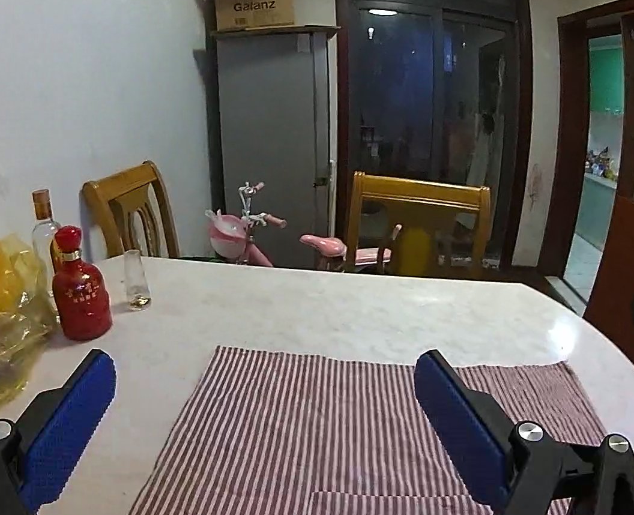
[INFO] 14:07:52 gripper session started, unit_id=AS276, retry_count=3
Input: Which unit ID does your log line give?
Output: AS276
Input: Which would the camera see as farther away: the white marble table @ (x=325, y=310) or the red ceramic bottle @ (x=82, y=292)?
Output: the white marble table
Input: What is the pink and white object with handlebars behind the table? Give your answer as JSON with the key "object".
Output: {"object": "bicycle"}
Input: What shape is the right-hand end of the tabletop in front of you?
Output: It is rounded, with a curved edge.
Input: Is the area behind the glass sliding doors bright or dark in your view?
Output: Mostly dark
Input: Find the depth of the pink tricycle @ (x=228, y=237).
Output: roughly 159cm
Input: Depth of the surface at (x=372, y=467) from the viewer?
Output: roughly 37cm
